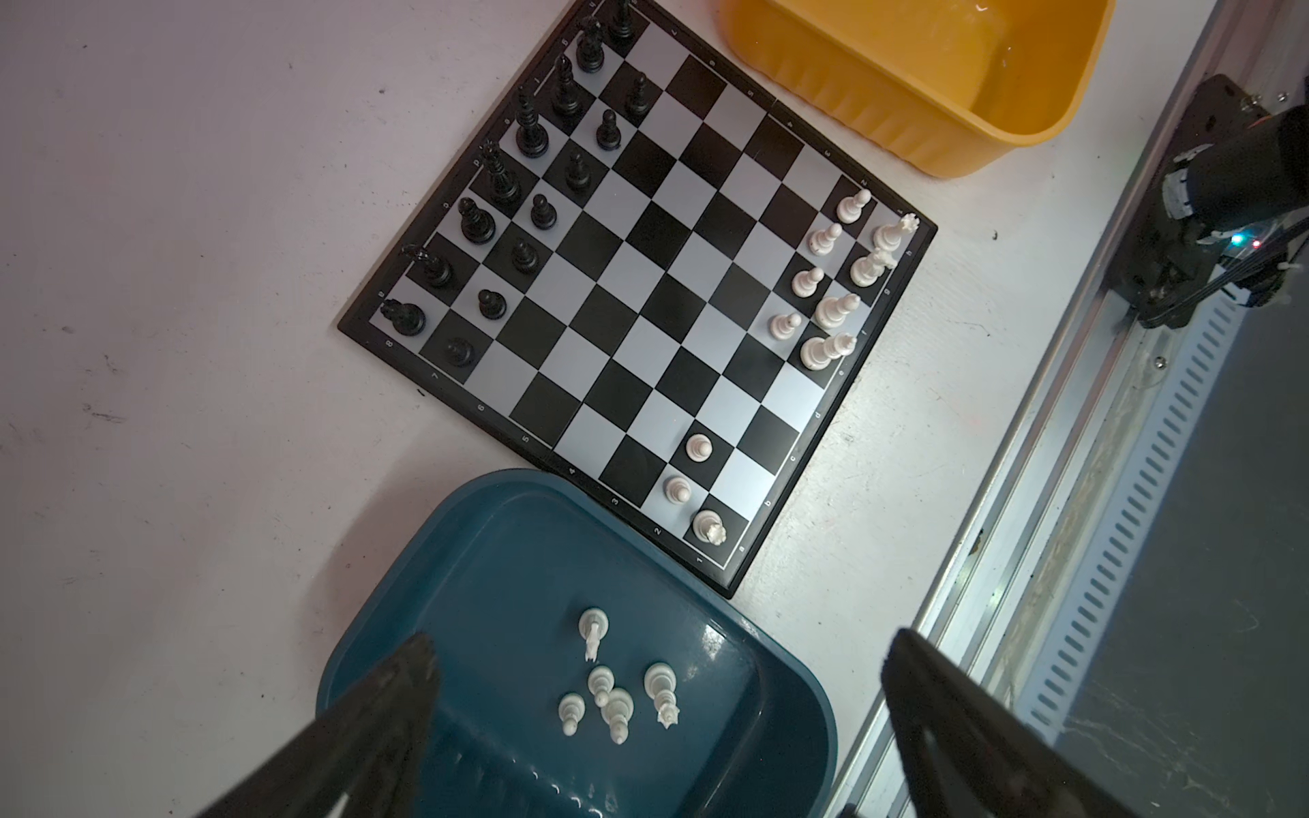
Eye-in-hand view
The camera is 30 centimetres above the table.
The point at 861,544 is 0 centimetres above the table.
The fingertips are 21 centimetres off the table.
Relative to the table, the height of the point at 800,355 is 2 centimetres.
